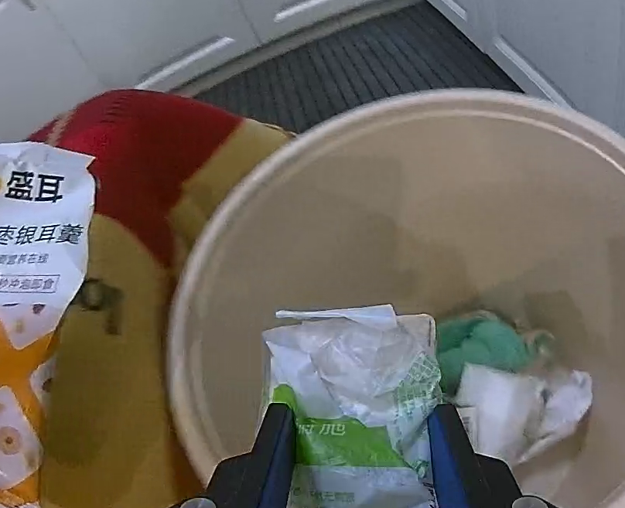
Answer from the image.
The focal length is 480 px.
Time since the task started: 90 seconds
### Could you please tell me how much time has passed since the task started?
90 seconds have passed since the task started.

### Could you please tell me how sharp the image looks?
Slightly soft and a little grainy.

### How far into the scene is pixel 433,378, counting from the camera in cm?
11.7 cm

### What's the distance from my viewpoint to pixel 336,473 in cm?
10.5 cm

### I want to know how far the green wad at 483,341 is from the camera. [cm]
39.3 cm

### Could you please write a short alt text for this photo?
A gripper holds a crumpled white and green packet over a beige bin with some rubbish inside.

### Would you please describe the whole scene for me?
A dark two-fingered gripper holds a white and green plastic packet at the opening of a round beige bin, which contains a green wad and some crumpled white material. To the left, a white and orange packet with Chinese writing lies by a red and tan patterned fabric. White cupboard doors and a dark ribbed floor covering are visible in the background.

